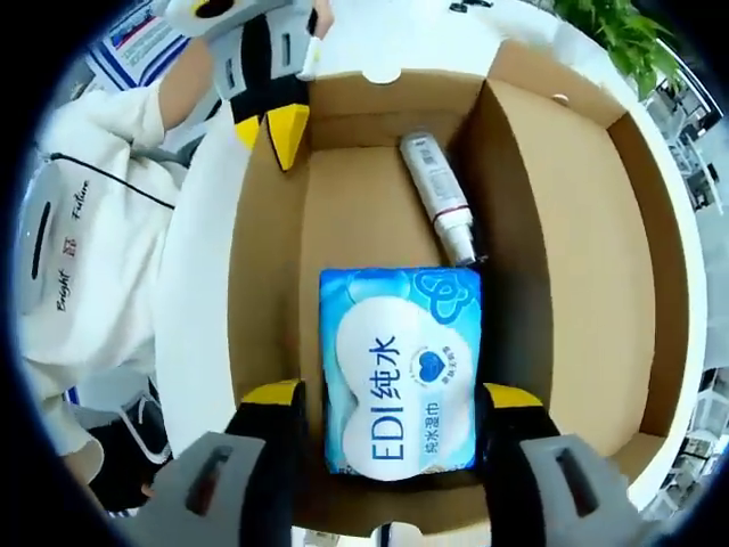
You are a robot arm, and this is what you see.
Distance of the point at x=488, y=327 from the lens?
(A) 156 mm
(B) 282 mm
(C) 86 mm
(A) 156 mm
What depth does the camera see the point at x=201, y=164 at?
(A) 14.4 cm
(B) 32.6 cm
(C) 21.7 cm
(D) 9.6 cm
(C) 21.7 cm
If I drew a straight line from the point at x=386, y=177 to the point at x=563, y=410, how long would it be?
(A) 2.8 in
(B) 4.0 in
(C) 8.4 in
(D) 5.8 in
(C) 8.4 in
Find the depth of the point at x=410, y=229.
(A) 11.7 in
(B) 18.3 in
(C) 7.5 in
(C) 7.5 in
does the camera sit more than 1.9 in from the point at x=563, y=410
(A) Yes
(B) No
(A) Yes
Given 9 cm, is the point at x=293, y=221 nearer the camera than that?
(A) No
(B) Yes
(A) No
